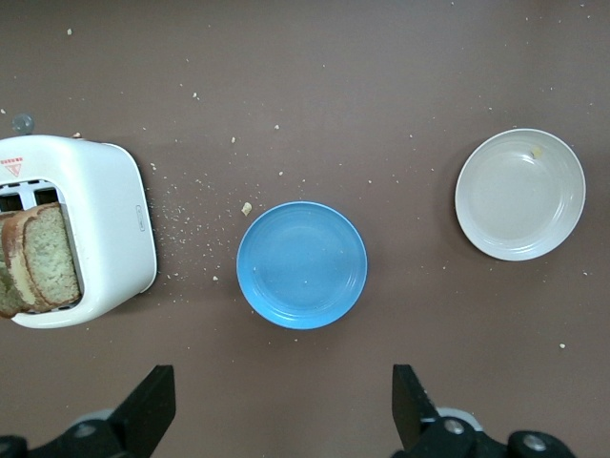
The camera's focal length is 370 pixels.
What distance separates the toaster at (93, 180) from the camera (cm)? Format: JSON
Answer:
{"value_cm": 42.9}
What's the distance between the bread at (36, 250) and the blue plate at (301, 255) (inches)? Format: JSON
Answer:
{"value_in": 13.2}
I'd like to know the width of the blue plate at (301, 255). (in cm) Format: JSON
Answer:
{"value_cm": 19.7}
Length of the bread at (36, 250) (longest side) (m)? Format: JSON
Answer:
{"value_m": 0.106}
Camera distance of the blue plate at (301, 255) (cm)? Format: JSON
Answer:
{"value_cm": 57.6}
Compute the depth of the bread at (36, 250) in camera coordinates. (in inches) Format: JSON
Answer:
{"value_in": 14.7}
